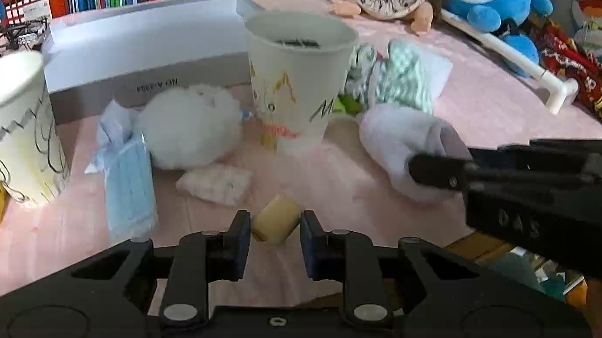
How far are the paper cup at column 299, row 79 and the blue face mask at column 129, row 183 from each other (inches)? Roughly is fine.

About 5 inches.

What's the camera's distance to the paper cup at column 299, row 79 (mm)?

About 196 millimetres.

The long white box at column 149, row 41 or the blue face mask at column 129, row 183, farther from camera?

The long white box.

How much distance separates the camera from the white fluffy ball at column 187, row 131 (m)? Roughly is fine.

About 0.20 metres.

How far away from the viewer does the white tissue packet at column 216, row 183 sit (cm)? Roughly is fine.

About 20 centimetres.

